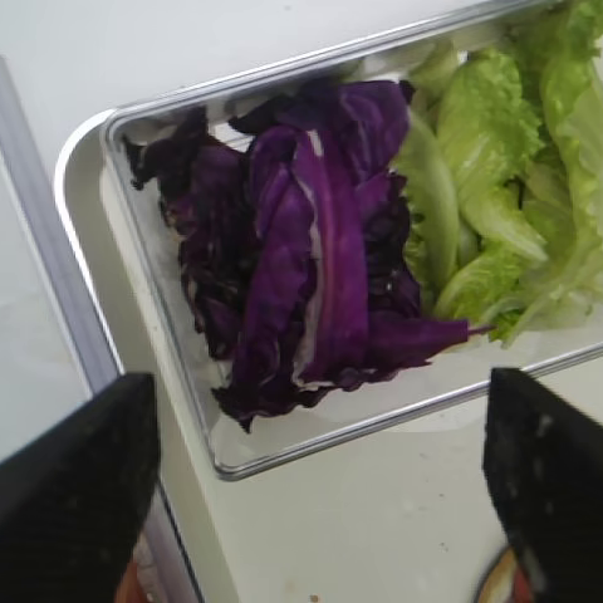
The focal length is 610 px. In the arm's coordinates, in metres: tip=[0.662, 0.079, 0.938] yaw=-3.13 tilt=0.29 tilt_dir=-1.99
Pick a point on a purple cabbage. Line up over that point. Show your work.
Purple cabbage: pixel (307, 251)
Going straight down, the gripper lands at: (281, 315)
Error right in the picture: about 0.009 m
Error up in the picture: about 0.024 m
Picture right, in the arm's axes = (cos(yaw), sin(yaw)) = (cos(-3.13), sin(-3.13)) = (-1.000, -0.012)
Picture up, in the arm's axes = (-sin(yaw), cos(yaw)) = (0.012, -1.000)
Move = error right * picture right + error up * picture up = 0.009 * (-1.000, -0.012) + 0.024 * (0.012, -1.000) = (-0.009, -0.024) m
Target = tip + move = (0.662, 0.079) + (-0.009, -0.024) = (0.653, 0.055) m
Distance to move = sqrt((-0.009)^2 + (-0.024)^2) = 0.026 m
Lined up before the move (within 0.02 m)? 0.026 >= 0.02, so no
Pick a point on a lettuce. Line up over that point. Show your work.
Lettuce: pixel (519, 189)
Going straight down, the gripper lands at: (281, 315)
Error right in the picture: about 0.094 m
Error up in the picture: about 0.047 m
Picture right, in the arm's axes = (cos(yaw), sin(yaw)) = (cos(-3.13), sin(-3.13)) = (-1.000, -0.012)
Picture up, in the arm's axes = (-sin(yaw), cos(yaw)) = (0.012, -1.000)
Move = error right * picture right + error up * picture up = 0.094 * (-1.000, -0.012) + 0.047 * (0.012, -1.000) = (-0.093, -0.048) m
Target = tip + move = (0.662, 0.079) + (-0.093, -0.048) = (0.569, 0.031) m
Distance to move = sqrt((-0.093)^2 + (-0.048)^2) = 0.105 m
Lined up before the move (within 0.02 m)? 0.105 >= 0.02, so no
